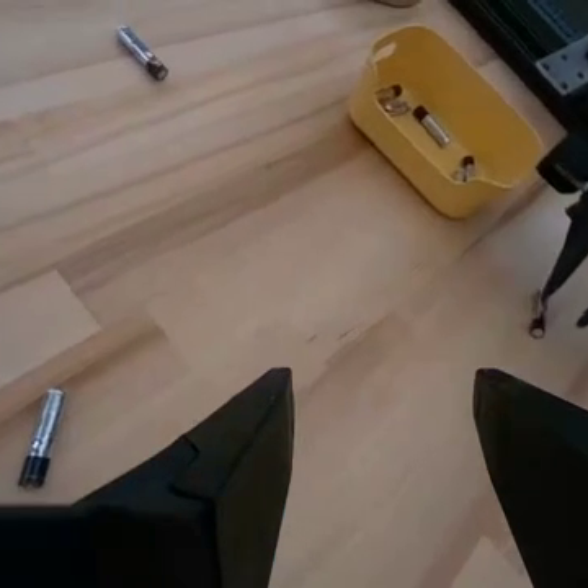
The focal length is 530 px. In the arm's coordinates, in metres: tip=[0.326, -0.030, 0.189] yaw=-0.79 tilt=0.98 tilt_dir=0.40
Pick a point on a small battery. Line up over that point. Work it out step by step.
Small battery: pixel (35, 464)
Where the gripper would land: (163, 514)
Gap right in the image ≈ -0.060 m
Gap up in the image ≈ 0.015 m
Image right, in the arm's axes = (cos(yaw), sin(yaw)) = (cos(-0.79), sin(-0.79)) = (0.704, -0.710)
Image up, in the arm's axes = (-sin(yaw), cos(yaw)) = (0.710, 0.704)
Move = gap right · image right + gap up · image up = -0.060 · (0.704, -0.710) + 0.015 · (0.710, 0.704) = (-0.032, 0.053) m
Goal = tip + move = (0.326, -0.030) + (-0.032, 0.053) = (0.294, 0.023) m
Distance to move = √((-0.032)² + 0.053²) = 0.062 m
Lined up to begin with (within 0.02 m)? 0.062 ≥ 0.02, so no
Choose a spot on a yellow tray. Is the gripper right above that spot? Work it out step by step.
Yellow tray: pixel (414, 62)
Where the gripper would land: (163, 514)
Gap right in the image ≈ 0.140 m
Gap up in the image ≈ 0.372 m
Image right, in the arm's axes = (cos(yaw), sin(yaw)) = (cos(-0.79), sin(-0.79)) = (0.704, -0.710)
Image up, in the arm's axes = (-sin(yaw), cos(yaw)) = (0.710, 0.704)
Move = gap right · image right + gap up · image up = 0.140 · (0.704, -0.710) + 0.372 · (0.710, 0.704) = (0.363, 0.162) m
Goal = tip + move = (0.326, -0.030) + (0.363, 0.162) = (0.689, 0.132) m
Distance to move = √(0.363² + 0.162²) = 0.398 m
Lined up (within 0.02 m)? 0.398 ≥ 0.02, so no
